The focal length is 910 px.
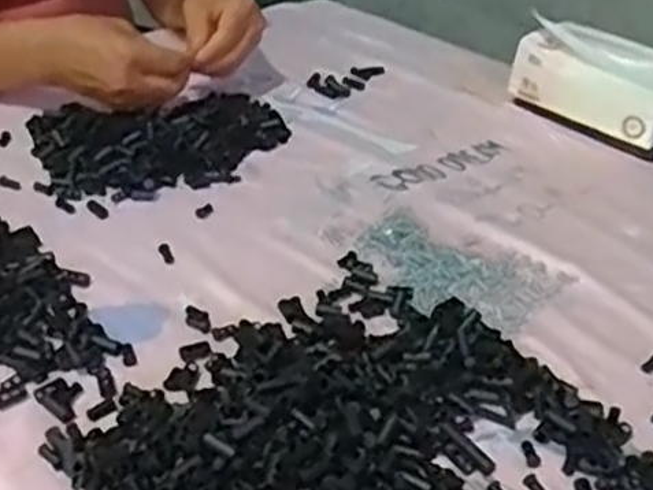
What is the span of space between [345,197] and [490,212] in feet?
0.395

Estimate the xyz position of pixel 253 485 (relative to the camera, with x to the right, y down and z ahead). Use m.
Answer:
(-0.035, 0.116, 0.435)

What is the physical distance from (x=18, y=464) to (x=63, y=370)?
0.072 meters

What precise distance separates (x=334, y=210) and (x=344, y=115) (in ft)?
0.689

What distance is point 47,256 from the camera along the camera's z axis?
61.8 centimetres

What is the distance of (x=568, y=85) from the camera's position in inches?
35.67

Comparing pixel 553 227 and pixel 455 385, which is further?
pixel 553 227

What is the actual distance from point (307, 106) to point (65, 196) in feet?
0.981

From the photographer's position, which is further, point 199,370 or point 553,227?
point 553,227

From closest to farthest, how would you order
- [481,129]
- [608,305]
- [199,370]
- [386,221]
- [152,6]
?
[199,370]
[608,305]
[386,221]
[481,129]
[152,6]

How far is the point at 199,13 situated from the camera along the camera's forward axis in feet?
2.931

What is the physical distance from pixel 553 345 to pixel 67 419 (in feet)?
1.026

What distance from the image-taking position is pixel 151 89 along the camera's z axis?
803 millimetres

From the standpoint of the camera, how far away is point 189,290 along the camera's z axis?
24.25 inches

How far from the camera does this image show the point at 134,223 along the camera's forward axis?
68.5 cm

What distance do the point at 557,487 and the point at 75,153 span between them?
1.535ft

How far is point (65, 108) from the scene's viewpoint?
84.6 cm

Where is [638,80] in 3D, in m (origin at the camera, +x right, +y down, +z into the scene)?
(0.294, -0.155, 0.866)

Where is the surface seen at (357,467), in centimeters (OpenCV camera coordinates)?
(1.6, 11.4, 46.3)

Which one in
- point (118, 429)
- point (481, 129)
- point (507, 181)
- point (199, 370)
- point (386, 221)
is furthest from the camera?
point (481, 129)

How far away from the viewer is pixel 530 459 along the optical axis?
1.683 ft

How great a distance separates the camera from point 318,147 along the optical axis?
831 millimetres

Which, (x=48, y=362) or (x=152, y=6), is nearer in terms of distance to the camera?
(x=48, y=362)
